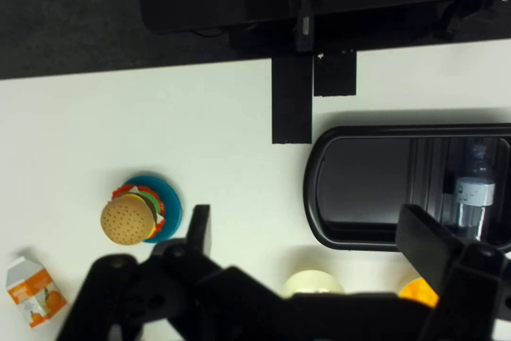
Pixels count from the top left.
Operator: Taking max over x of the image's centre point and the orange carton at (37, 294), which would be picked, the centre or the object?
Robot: The centre
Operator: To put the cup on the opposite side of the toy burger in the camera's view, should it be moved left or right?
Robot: Left
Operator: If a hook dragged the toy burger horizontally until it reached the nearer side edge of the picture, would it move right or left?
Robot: Left
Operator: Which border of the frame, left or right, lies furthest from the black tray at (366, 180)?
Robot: Left
